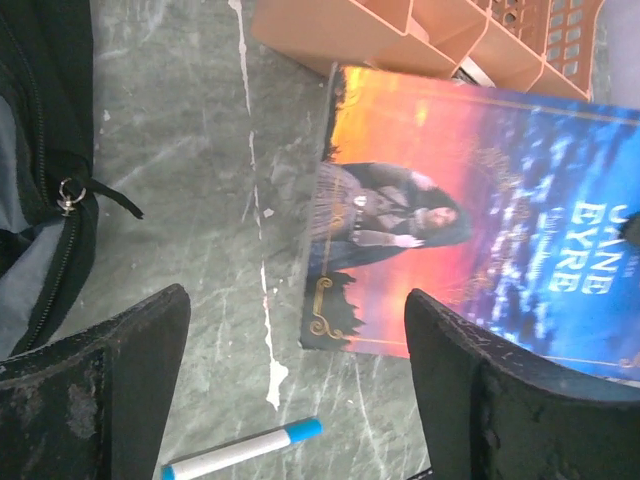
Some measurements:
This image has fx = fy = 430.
> hey which is further back, the surface at x=512, y=138 or the surface at x=271, y=28
Use a full sentence.
Out of the surface at x=512, y=138 and the surface at x=271, y=28, the one further from the camera is the surface at x=271, y=28.
> what depth is the surface at x=528, y=204 at
Use a full sentence.
From the lens, the surface at x=528, y=204 is about 228 millimetres away.
> How far do you reckon the surface at x=626, y=146 is from the surface at x=271, y=28? Use a full sentence.
The surface at x=626, y=146 and the surface at x=271, y=28 sit about 243 millimetres from each other.
> distance from camera to the surface at x=591, y=324? Use a full sentence.
The z-distance from the camera to the surface at x=591, y=324 is 244 millimetres.
> How far away from the viewer does the surface at x=626, y=146 sit? Use a full sentence.
The z-distance from the camera to the surface at x=626, y=146 is 220 millimetres.
